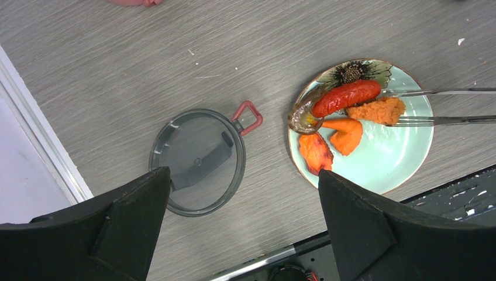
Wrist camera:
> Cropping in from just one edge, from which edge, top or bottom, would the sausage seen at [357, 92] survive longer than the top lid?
Bottom
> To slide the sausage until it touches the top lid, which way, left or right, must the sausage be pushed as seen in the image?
Left
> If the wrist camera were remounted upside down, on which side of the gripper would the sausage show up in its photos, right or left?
Left
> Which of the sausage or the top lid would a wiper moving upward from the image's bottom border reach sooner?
The top lid
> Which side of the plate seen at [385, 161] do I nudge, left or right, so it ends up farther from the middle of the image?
Left
